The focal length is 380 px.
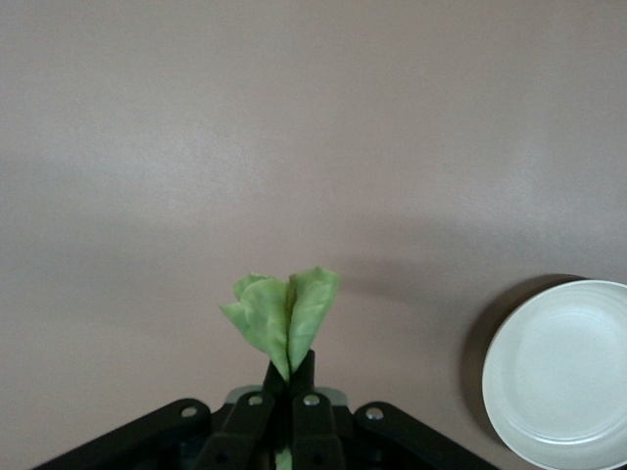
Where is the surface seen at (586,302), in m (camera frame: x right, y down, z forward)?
(0.265, 0.062, 0.370)

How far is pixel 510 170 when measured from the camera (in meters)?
0.369

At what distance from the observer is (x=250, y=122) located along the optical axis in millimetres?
364

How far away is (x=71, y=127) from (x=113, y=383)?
26.1 cm

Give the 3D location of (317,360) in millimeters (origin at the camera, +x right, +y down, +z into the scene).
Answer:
(1, 125, 390)

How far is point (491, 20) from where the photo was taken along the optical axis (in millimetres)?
354

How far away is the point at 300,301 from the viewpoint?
14.5 centimetres

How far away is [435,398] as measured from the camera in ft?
1.295

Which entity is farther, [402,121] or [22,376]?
[22,376]

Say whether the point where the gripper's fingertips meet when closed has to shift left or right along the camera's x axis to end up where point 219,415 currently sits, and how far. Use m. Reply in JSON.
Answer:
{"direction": "left", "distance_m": 0.020}

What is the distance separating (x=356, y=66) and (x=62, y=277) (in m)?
0.359

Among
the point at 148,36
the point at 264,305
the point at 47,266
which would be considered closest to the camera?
the point at 264,305

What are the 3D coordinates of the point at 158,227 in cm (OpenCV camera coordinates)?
(-15.7, -1.1, 37.5)

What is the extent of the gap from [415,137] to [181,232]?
24.7cm

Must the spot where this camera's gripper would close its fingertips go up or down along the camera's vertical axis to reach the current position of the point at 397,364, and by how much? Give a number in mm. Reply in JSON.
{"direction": "down", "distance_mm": 67}

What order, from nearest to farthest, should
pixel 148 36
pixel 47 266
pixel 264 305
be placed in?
1. pixel 264 305
2. pixel 148 36
3. pixel 47 266

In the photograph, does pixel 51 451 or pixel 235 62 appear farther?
pixel 51 451

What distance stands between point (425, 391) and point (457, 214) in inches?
7.30

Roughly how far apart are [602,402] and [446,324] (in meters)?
0.180

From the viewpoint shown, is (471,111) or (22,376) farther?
(22,376)

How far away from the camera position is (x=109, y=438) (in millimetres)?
98

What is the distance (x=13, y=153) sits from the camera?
1.203 ft

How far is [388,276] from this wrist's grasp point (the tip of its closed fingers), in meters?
0.233

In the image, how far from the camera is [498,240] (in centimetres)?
37.7

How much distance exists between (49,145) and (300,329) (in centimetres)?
36.2

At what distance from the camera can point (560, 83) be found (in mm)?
360

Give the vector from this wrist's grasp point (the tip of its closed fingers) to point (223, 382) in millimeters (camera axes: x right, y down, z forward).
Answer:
(-86, 86, 229)
